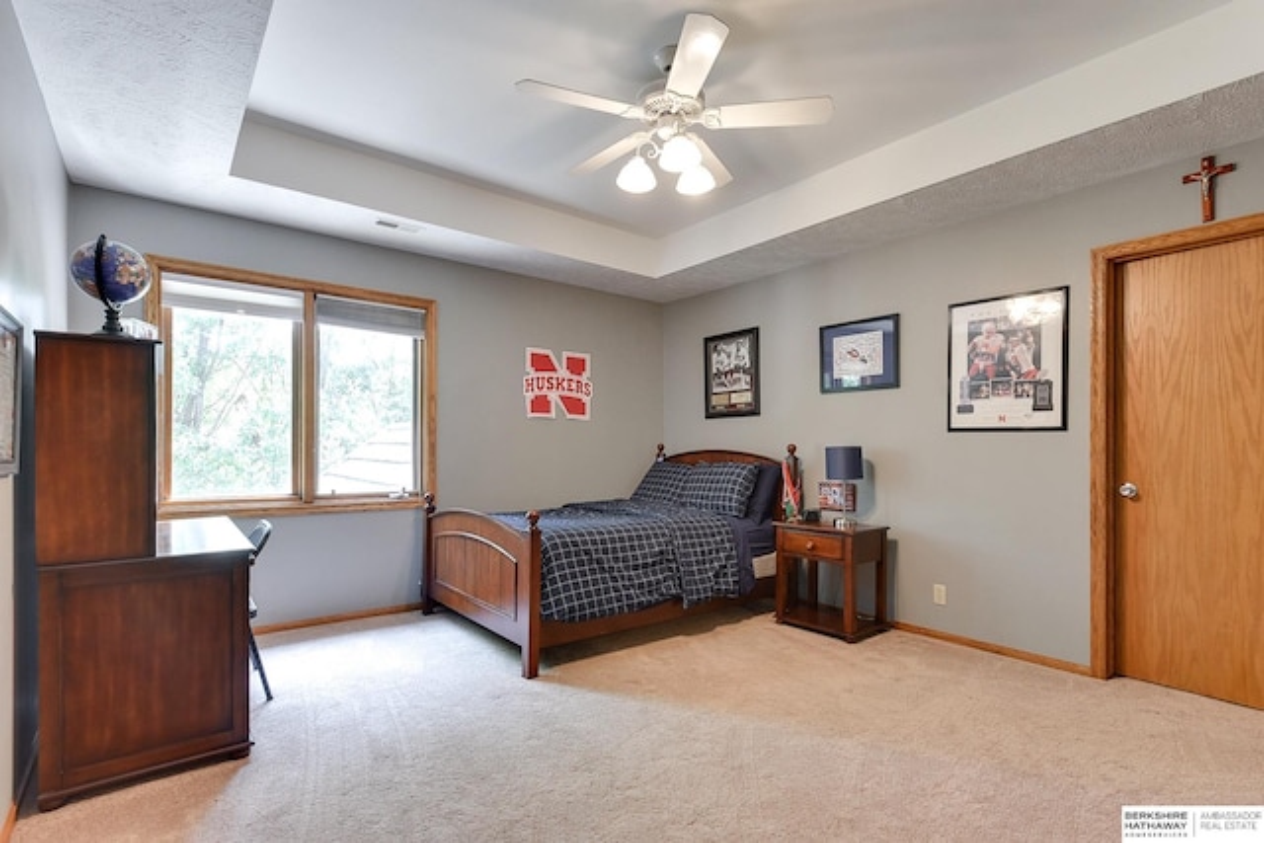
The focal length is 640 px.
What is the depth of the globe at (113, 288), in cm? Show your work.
Edge pixels: (78, 247), (125, 333)
Physical span ≈ 33.7 cm
Span in pixels = √((125 - 78)² + (333 - 247)²) = 98 px
Distance from the camera = focal length · physical span / span in pixels = 640 · 33.7 / 98 = 220.1 cm
